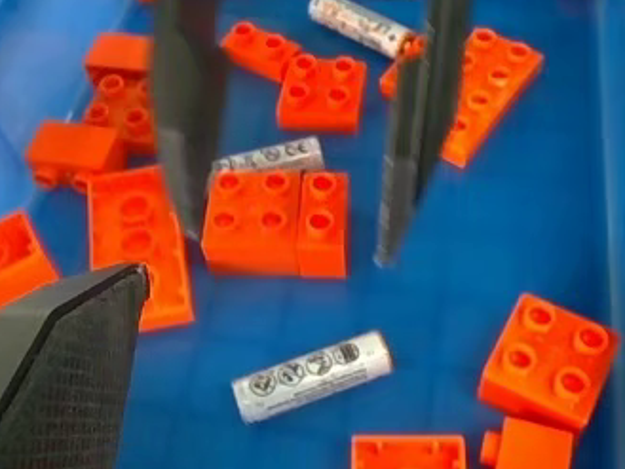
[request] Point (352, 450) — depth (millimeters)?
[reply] It's roughly 190 millimeters from the lens.
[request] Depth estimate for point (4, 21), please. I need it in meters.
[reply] 0.243 meters or so.
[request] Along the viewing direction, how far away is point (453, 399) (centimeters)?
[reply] Roughly 20.8 centimeters.
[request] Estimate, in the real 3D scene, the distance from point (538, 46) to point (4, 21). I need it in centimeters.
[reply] Roughly 19.1 centimeters in a straight line.
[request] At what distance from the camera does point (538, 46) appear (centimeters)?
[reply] I'd say 28.4 centimeters.
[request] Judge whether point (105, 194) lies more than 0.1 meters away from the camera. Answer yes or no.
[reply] yes
